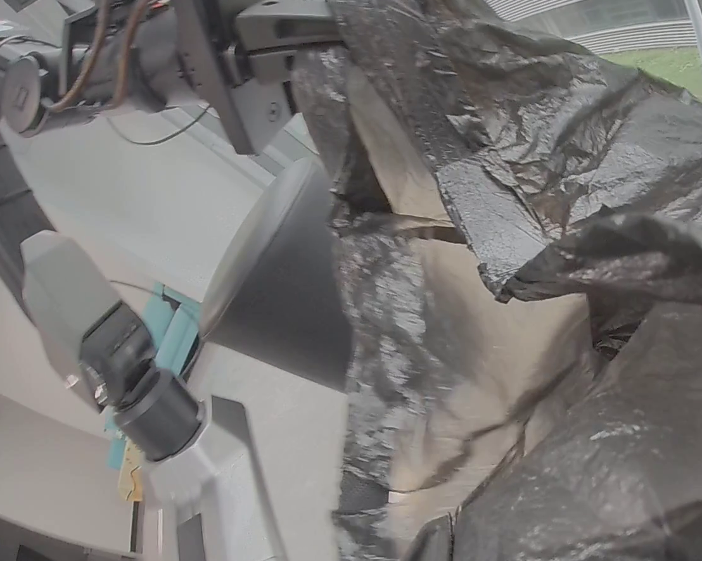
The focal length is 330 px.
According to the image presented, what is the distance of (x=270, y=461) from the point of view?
1.126m

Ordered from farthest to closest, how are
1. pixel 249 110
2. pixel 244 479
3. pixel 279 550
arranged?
pixel 244 479
pixel 279 550
pixel 249 110

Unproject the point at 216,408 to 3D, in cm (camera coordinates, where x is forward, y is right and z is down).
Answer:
(35.1, -15.6, 13.4)

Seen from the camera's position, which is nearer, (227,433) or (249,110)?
(249,110)

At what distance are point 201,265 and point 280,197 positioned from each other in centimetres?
330.9

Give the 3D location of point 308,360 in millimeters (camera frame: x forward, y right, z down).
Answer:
(492, -66, 118)

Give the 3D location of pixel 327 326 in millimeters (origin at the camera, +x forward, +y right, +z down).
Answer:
(472, -34, 64)

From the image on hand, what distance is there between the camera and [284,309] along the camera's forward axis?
1.422ft

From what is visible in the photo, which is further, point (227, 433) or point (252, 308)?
point (252, 308)

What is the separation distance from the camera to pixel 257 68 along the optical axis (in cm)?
14.7

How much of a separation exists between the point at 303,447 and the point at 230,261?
748mm

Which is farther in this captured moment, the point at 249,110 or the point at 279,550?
the point at 279,550

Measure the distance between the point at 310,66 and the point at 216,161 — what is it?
147.03 inches

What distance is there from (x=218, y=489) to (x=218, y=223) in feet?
11.780

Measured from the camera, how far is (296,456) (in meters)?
0.986

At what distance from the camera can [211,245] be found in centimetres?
351.4

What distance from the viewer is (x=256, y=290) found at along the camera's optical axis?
0.414 metres

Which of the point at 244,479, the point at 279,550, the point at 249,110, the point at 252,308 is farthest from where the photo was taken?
the point at 252,308

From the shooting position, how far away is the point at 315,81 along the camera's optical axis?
0.449 ft

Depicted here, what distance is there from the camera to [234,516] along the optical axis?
238mm

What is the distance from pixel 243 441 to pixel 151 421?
9.5cm

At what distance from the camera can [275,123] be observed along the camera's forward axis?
184 millimetres

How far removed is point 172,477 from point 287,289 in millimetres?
248
